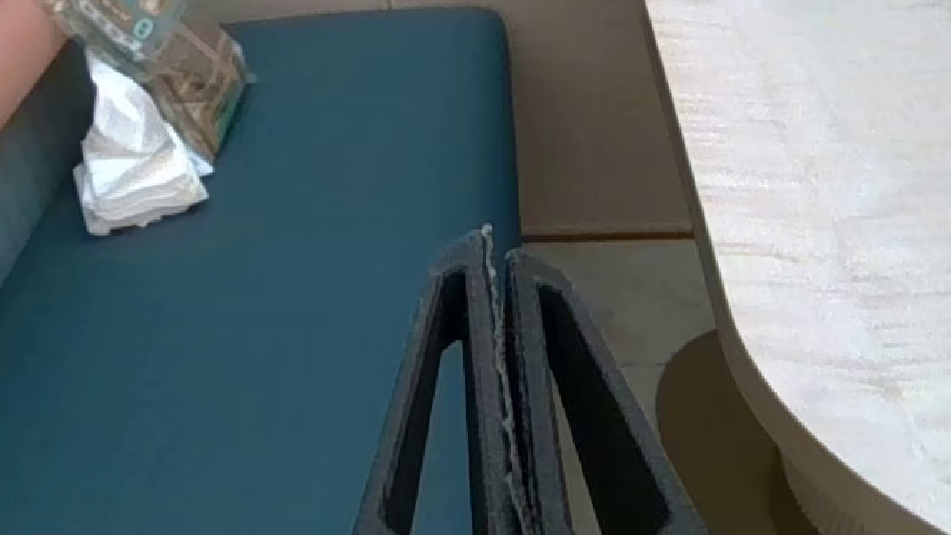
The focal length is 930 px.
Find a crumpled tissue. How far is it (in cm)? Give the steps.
Pixel: (135, 158)
Edges: (82, 143), (197, 158)
Span in the image = sqrt((197 - 82)**2 + (158 - 143)**2) = 116 px
True span ~ 13.8 cm
Depth = focal length * true span / span in the image = 930 * 13.8 / 116 = 110.6 cm
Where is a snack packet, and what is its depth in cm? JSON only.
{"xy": [150, 29], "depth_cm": 109.7}
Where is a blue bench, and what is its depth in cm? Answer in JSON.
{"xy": [132, 425], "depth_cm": 81.2}
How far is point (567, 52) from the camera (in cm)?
154.8
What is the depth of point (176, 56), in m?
1.112
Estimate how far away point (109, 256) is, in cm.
100.6
